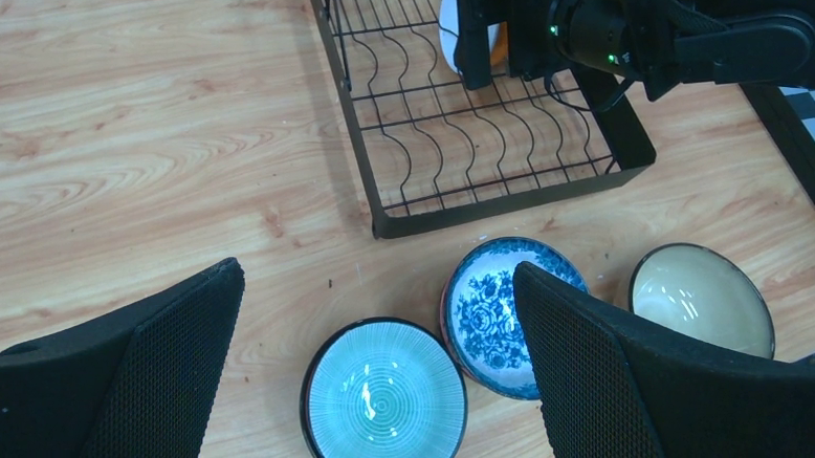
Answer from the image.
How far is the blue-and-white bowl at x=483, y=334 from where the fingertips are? 25.3cm
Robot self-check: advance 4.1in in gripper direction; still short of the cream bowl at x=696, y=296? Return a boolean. true
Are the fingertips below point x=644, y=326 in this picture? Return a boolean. false
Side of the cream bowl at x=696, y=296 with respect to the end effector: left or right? right
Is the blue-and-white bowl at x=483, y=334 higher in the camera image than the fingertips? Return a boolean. false
